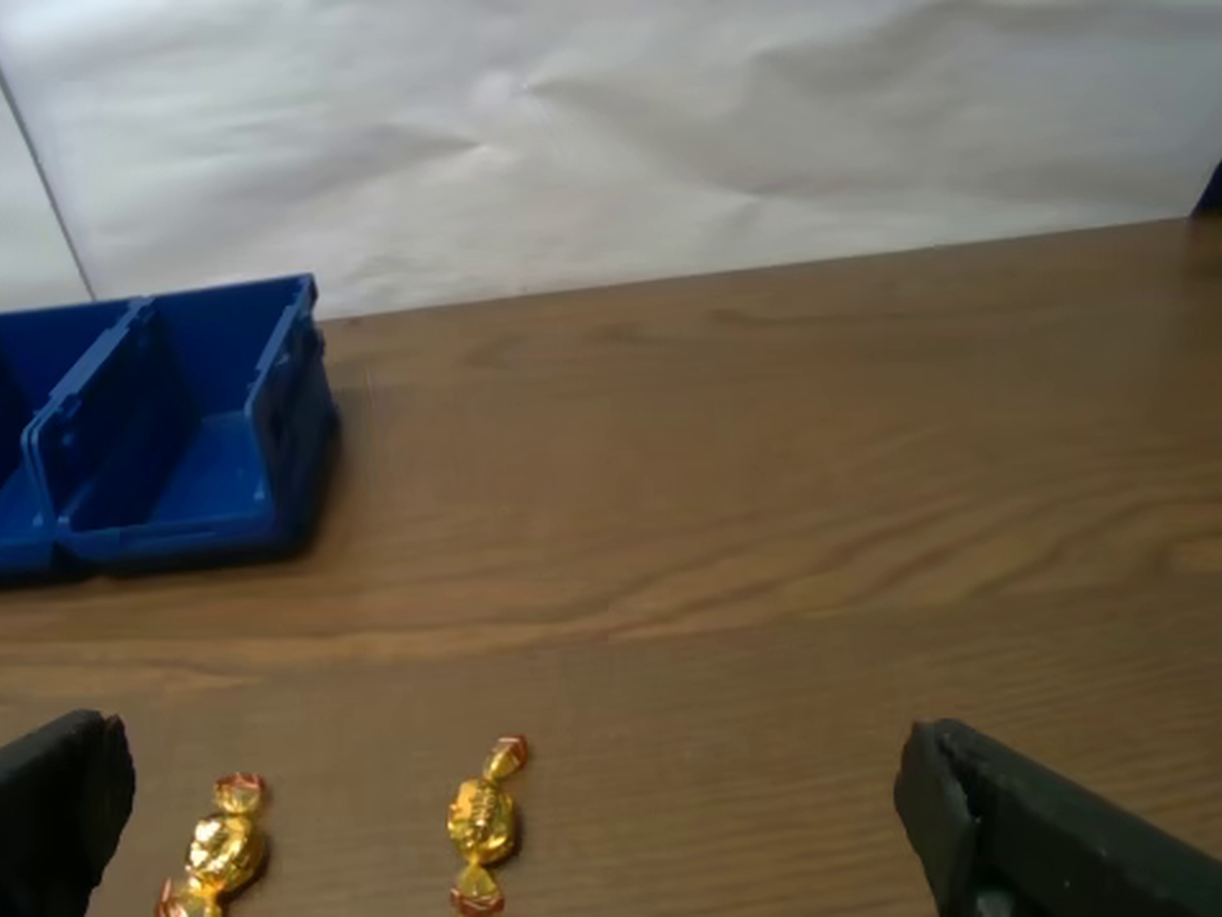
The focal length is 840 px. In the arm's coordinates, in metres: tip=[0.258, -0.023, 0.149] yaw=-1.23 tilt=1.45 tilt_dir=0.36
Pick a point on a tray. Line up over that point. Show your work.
Tray: at (34, 447)
Where the gripper would land: below the picture
Offset right in the picture ~ -0.223 m
Offset up in the picture ~ 0.221 m
Picture right, in the arm's axes = (cos(yaw), sin(yaw)) = (cos(-1.23), sin(-1.23)) = (0.334, -0.942)
Picture up, in the arm's axes = (-sin(yaw), cos(yaw)) = (0.942, 0.334)
Move = offset right * picture right + offset up * picture up = -0.223 * (0.334, -0.942) + 0.221 * (0.942, 0.334) = (0.134, 0.284) m
Target = tip + move = (0.258, -0.023) + (0.134, 0.284) = (0.392, 0.261) m
Length of the move = sqrt(0.134**2 + 0.284**2) = 0.314 m
Lined up before the move (within 0.02 m)? 0.314 >= 0.02, so no
